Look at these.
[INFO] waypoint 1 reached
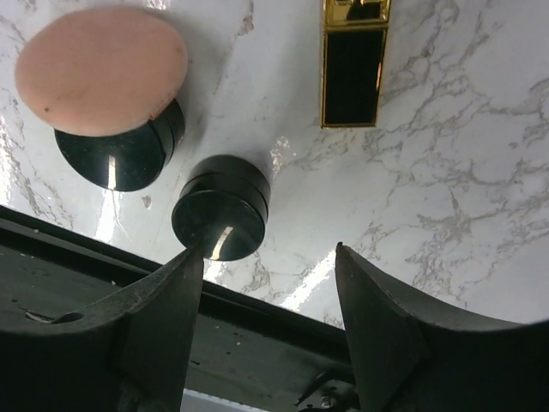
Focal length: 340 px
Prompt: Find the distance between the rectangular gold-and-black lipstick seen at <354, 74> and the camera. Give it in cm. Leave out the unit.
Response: 12.3

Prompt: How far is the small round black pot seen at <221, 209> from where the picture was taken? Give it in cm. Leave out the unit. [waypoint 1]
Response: 15.3

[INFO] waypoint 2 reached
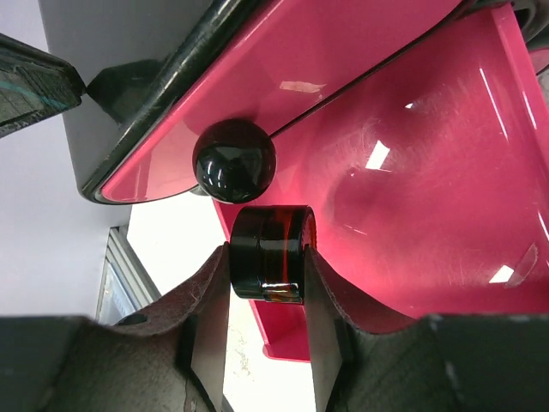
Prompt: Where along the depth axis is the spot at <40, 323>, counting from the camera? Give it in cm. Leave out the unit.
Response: 3.4

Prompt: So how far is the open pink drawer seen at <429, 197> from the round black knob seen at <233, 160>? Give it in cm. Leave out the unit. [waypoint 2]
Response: 10.0

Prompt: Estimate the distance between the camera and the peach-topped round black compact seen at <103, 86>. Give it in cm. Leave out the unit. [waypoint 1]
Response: 11.5

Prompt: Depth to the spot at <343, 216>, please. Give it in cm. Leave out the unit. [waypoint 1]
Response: 19.0

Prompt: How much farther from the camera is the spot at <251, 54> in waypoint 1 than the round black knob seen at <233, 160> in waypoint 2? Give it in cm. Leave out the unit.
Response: 3.0

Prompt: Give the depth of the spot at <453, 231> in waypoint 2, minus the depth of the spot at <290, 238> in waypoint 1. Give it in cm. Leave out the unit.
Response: -4.7

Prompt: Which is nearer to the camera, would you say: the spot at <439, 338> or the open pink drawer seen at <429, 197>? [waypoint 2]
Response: spot at <439, 338>

